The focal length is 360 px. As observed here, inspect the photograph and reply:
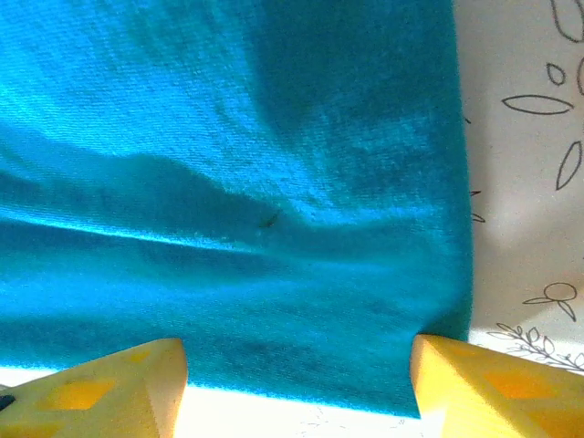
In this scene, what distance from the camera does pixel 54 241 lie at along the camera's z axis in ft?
0.375

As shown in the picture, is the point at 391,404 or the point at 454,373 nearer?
the point at 454,373

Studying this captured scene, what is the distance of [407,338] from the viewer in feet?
0.311

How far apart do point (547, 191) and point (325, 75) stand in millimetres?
51

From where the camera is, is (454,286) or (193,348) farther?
(193,348)

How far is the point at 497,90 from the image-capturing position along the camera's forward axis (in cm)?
6.7

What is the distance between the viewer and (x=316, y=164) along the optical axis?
73mm

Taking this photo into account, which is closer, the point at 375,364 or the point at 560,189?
the point at 560,189

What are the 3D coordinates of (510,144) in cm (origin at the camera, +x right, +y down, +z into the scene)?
(4.3, -1.5, 7.0)

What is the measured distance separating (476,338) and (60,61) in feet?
0.399

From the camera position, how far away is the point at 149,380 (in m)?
0.073

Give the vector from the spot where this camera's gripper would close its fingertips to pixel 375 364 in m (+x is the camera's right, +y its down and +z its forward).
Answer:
(0.022, 0.006, 0.008)

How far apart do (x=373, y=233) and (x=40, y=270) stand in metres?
0.112

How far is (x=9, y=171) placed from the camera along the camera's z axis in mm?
98

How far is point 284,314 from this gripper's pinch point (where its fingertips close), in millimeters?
13

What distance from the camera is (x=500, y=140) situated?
0.071 m

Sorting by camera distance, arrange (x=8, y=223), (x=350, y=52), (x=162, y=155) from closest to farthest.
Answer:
(x=350, y=52) < (x=162, y=155) < (x=8, y=223)

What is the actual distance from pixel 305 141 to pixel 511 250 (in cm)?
5.4

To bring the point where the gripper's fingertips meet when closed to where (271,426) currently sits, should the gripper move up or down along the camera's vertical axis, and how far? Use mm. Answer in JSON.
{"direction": "down", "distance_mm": 66}

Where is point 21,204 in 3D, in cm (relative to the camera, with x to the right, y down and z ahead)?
(-7.7, -0.4, 10.0)

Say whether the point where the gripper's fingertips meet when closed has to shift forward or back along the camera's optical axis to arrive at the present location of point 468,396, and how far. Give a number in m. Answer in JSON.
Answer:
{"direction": "back", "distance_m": 0.028}

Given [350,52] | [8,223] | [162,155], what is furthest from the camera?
[8,223]

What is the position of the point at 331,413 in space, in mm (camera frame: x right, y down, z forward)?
(15, 81, 146)

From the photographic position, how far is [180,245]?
101 mm

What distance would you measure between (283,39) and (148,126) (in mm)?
35

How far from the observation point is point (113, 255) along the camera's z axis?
4.36 inches

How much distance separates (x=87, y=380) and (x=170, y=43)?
0.069m
